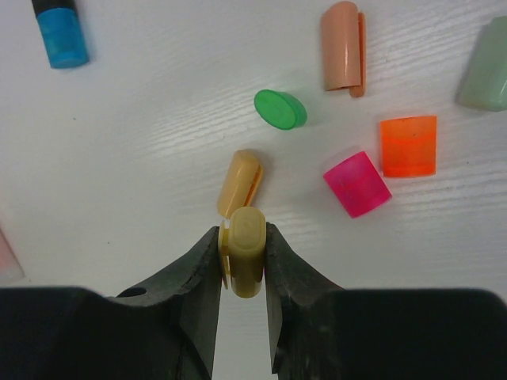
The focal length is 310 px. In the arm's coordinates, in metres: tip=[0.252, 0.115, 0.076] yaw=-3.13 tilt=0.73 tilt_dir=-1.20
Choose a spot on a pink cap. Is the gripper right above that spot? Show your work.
Pink cap: pixel (354, 181)
Where the gripper would land: (273, 204)
Error right in the image: about 0.049 m
Error up in the image: about 0.019 m
Image right, in the arm's axes = (cos(yaw), sin(yaw)) = (cos(-3.13), sin(-3.13)) = (-1.000, -0.012)
Image up, in the arm's axes = (-sin(yaw), cos(yaw)) = (0.012, -1.000)
Move = error right * image right + error up * image up = 0.049 * (-1.000, -0.012) + 0.019 * (0.012, -1.000) = (-0.049, -0.020) m
Target = tip + move = (0.252, 0.115) + (-0.049, -0.020) = (0.203, 0.095) m
Length of the move = sqrt((-0.049)^2 + (-0.020)^2) = 0.053 m
Lined up (within 0.02 m)? 0.053 >= 0.02, so no
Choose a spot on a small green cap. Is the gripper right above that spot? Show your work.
Small green cap: pixel (280, 110)
Where the gripper would land: (273, 204)
Error right in the image: about 0.012 m
Error up in the image: about 0.058 m
Image right, in the arm's axes = (cos(yaw), sin(yaw)) = (cos(-3.13), sin(-3.13)) = (-1.000, -0.012)
Image up, in the arm's axes = (-sin(yaw), cos(yaw)) = (0.012, -1.000)
Move = error right * image right + error up * image up = 0.012 * (-1.000, -0.012) + 0.058 * (0.012, -1.000) = (-0.011, -0.058) m
Target = tip + move = (0.252, 0.115) + (-0.011, -0.058) = (0.241, 0.057) m
Length of the move = sqrt((-0.011)^2 + (-0.058)^2) = 0.059 m
Lined up (within 0.02 m)? 0.059 >= 0.02, so no
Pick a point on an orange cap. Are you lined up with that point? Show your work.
Orange cap: pixel (409, 138)
Where the gripper would land: (273, 204)
Error right in the image: about 0.076 m
Error up in the image: about 0.043 m
Image right, in the arm's axes = (cos(yaw), sin(yaw)) = (cos(-3.13), sin(-3.13)) = (-1.000, -0.012)
Image up, in the arm's axes = (-sin(yaw), cos(yaw)) = (0.012, -1.000)
Move = error right * image right + error up * image up = 0.076 * (-1.000, -0.012) + 0.043 * (0.012, -1.000) = (-0.075, -0.044) m
Target = tip + move = (0.252, 0.115) + (-0.075, -0.044) = (0.177, 0.071) m
Length of the move = sqrt((-0.075)^2 + (-0.044)^2) = 0.087 m
Lined up (within 0.02 m)? 0.087 >= 0.02, so no
